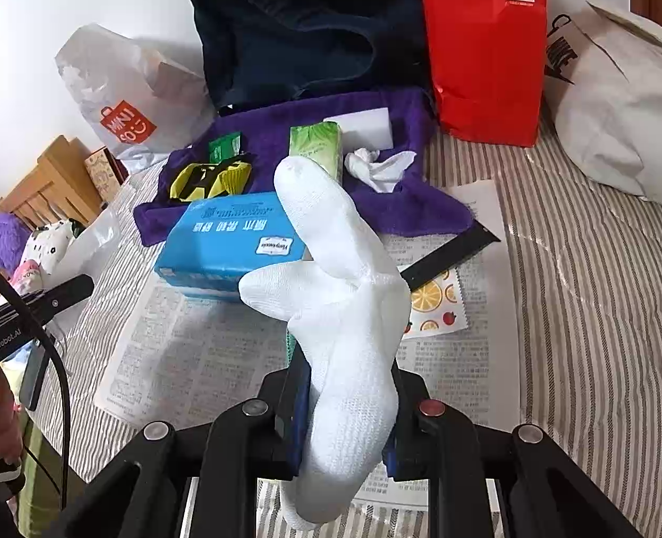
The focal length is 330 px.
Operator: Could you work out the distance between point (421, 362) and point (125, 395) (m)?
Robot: 0.277
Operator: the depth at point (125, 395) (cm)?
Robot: 25.7
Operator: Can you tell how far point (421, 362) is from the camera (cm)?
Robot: 20.7
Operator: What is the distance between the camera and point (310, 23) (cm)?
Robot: 33.3
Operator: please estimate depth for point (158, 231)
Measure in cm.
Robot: 38.1
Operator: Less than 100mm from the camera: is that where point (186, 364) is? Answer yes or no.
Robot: No.
